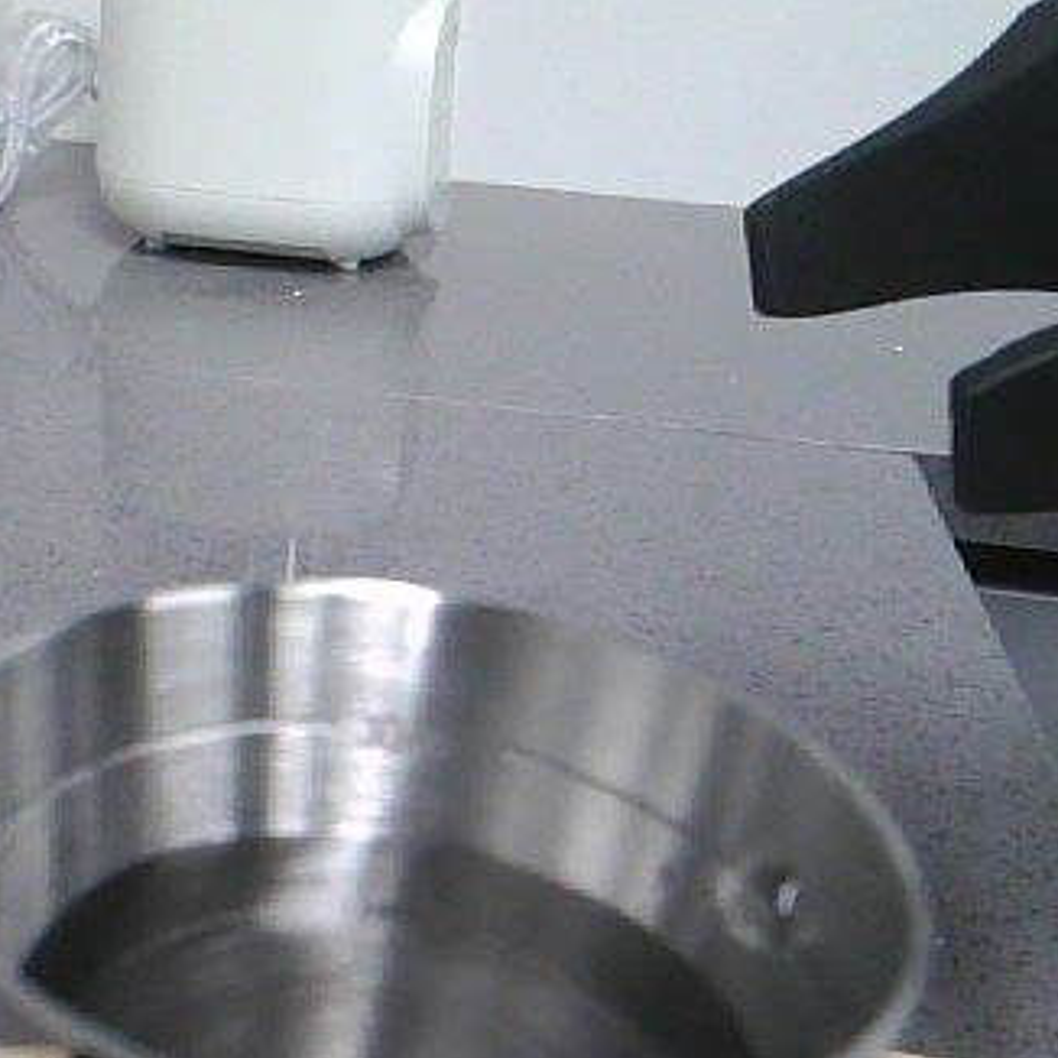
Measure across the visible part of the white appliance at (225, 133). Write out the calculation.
Real size ≈ 21.2 cm
Edge pixels: (95, 133), (449, 133)
Apparent size = 449 - 95 = 354 px
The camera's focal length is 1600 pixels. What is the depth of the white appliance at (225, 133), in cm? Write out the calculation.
Depth = focal length * real size / apparent size = 1600 * 21.2 / 354 = 95.8 cm
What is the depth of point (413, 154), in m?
0.95
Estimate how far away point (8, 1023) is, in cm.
6.2
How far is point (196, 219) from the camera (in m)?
0.95
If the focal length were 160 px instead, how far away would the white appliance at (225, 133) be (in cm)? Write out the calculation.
Depth = focal length * real size / apparent size = 160 * 21.2 / 354 = 9.6 cm
